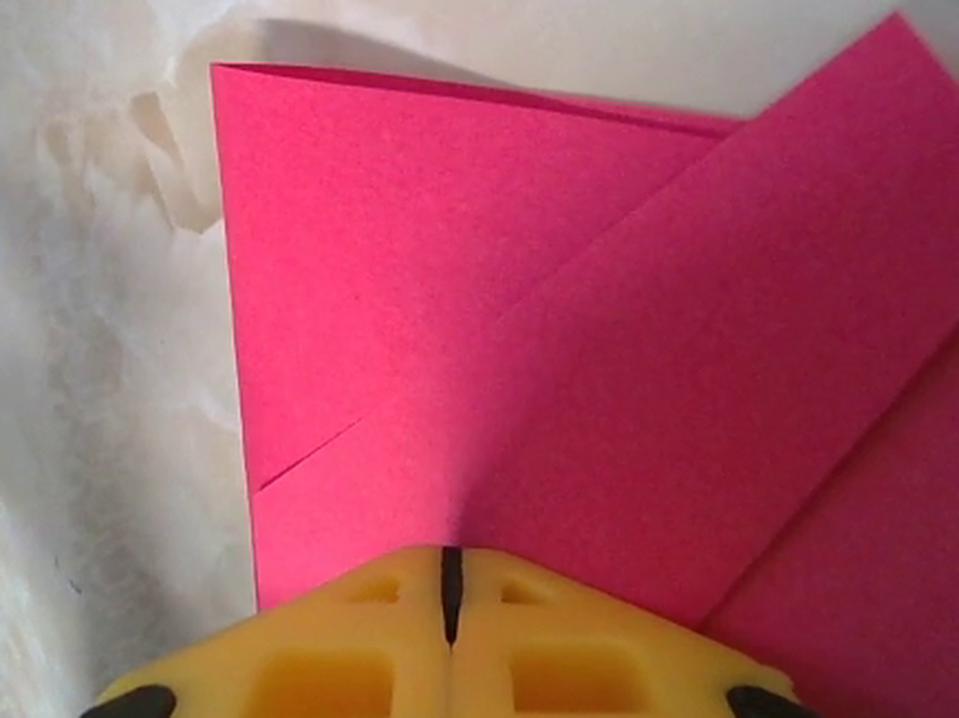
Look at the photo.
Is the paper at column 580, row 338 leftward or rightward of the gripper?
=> Right.
